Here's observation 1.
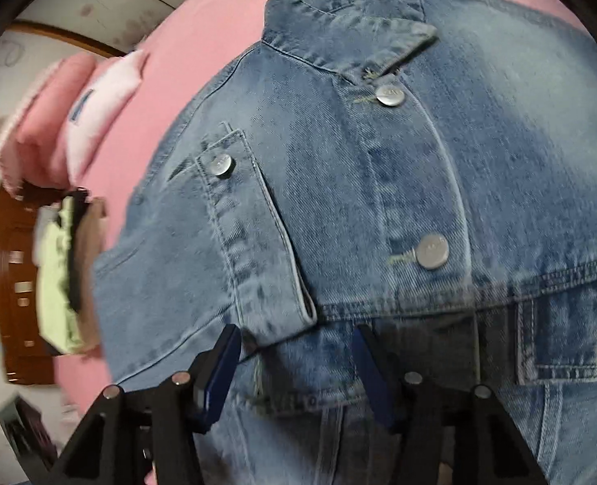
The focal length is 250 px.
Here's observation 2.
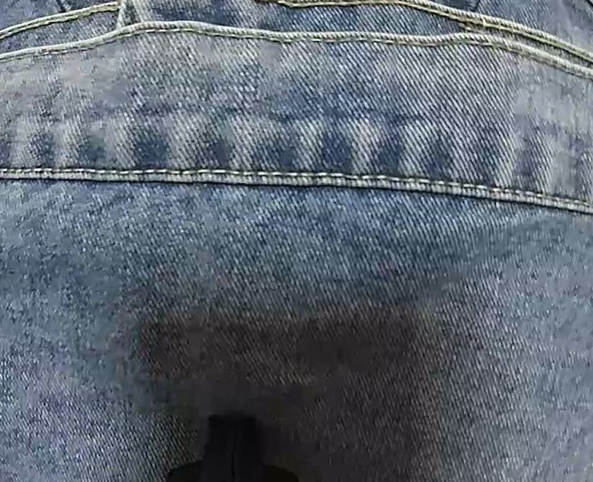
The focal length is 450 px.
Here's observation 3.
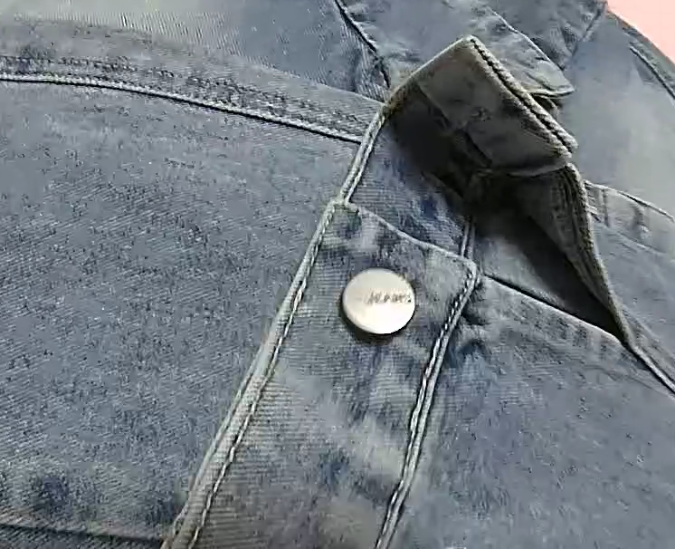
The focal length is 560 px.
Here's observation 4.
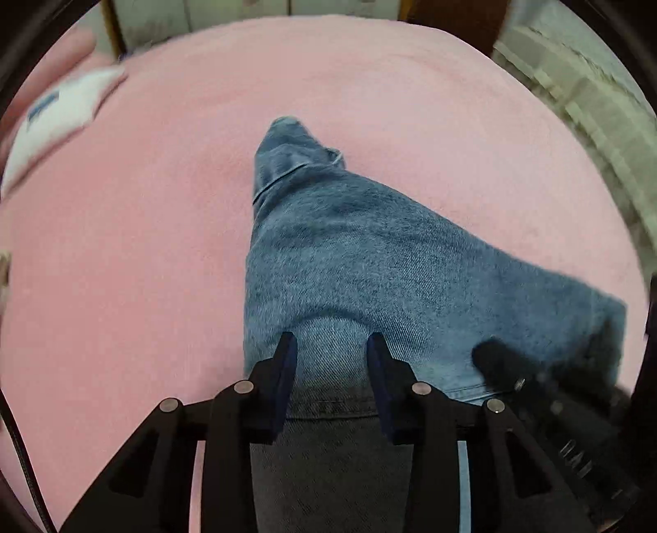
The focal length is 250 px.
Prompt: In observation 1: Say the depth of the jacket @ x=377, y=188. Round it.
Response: 11 centimetres

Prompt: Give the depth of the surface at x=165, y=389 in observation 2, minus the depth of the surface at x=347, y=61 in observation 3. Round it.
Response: -8 centimetres

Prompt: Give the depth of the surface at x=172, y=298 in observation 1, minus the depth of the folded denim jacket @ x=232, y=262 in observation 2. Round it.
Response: 6 centimetres

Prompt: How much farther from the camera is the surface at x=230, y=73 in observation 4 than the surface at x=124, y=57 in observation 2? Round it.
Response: 18 centimetres

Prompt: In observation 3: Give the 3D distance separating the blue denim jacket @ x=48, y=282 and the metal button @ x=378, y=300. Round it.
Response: 8 centimetres

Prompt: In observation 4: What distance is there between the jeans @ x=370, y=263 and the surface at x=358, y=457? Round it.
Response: 9 centimetres

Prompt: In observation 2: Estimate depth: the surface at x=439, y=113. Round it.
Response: 11 centimetres

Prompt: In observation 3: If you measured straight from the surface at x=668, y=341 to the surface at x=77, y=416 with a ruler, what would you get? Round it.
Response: 18 centimetres

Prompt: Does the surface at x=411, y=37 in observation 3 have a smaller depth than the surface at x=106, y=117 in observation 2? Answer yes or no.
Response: No

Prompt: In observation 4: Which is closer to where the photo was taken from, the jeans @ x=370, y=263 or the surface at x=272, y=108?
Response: The jeans @ x=370, y=263

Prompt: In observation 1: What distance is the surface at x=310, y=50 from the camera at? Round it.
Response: 14 centimetres

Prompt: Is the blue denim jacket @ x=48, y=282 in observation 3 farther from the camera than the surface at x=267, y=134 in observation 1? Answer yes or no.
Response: No

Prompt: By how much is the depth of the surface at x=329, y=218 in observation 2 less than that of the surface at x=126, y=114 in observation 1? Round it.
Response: 33 centimetres

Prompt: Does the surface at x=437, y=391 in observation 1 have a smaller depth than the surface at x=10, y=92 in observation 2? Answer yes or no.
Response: Yes

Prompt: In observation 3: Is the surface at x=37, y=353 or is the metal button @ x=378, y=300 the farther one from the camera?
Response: The metal button @ x=378, y=300

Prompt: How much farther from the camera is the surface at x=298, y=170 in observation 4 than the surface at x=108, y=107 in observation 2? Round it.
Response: 2 centimetres

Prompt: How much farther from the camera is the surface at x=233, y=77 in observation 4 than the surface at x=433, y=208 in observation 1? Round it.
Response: 18 centimetres

